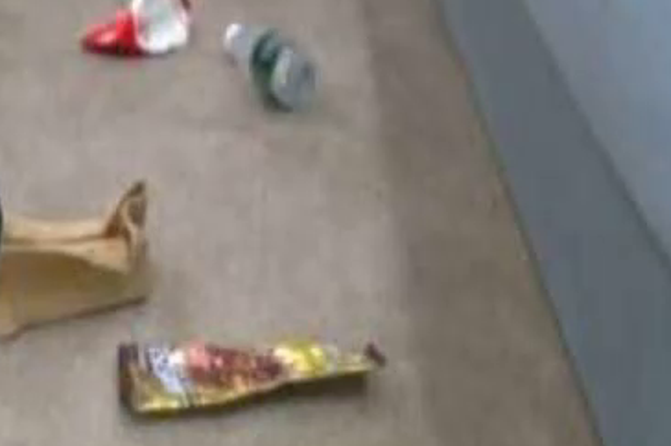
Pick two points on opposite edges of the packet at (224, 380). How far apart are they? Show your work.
True size ≈ 20.6 cm
Endpoints: (118, 380), (362, 380)
Size in pixels = 362 - 118 = 244 px
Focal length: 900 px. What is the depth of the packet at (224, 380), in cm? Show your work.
Distance = focal length · true size / size in pixels = 900 · 20.6 / 244 = 76.0 cm
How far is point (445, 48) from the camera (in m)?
1.337
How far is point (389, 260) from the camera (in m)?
0.909
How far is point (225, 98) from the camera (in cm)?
115.1
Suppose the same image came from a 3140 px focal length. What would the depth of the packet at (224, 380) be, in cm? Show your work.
Distance = focal length · true size / size in pixels = 3140 · 20.6 / 244 = 265.1 cm
